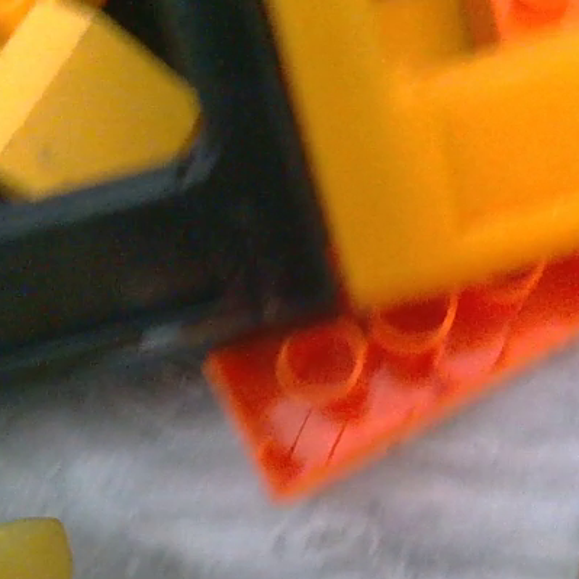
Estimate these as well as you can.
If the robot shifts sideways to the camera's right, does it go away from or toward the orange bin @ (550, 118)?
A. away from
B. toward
B.
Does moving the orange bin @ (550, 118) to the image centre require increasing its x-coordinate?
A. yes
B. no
B.
